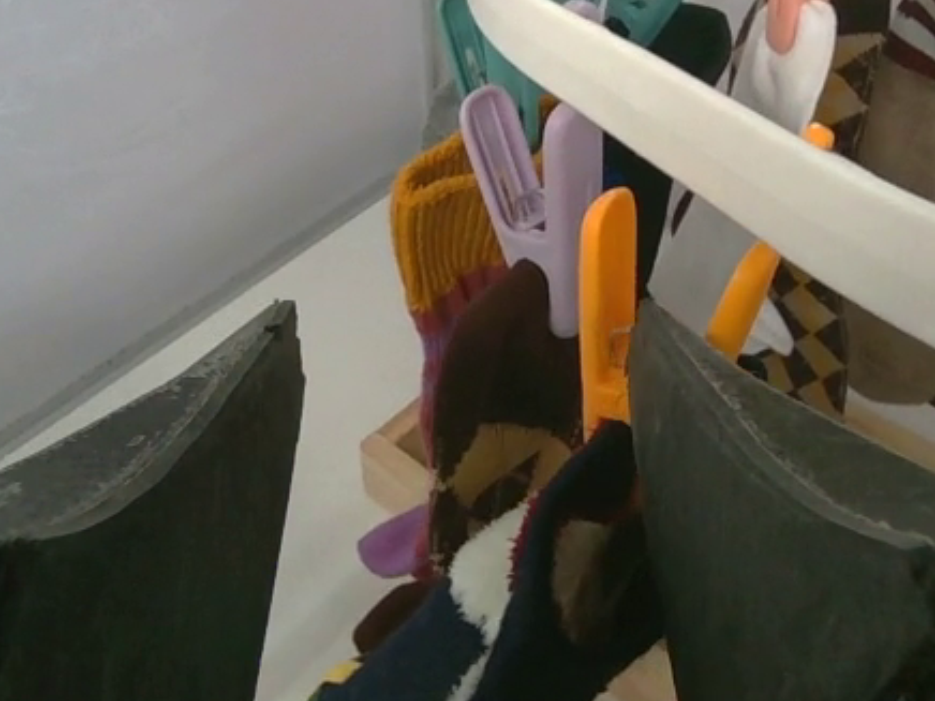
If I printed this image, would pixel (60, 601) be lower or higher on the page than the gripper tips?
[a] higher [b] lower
b
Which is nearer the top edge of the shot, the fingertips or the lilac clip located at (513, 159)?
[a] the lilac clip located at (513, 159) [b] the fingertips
a
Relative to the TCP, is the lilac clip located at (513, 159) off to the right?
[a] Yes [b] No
a
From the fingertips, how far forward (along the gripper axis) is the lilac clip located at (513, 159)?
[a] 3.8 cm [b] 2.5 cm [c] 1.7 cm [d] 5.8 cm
d
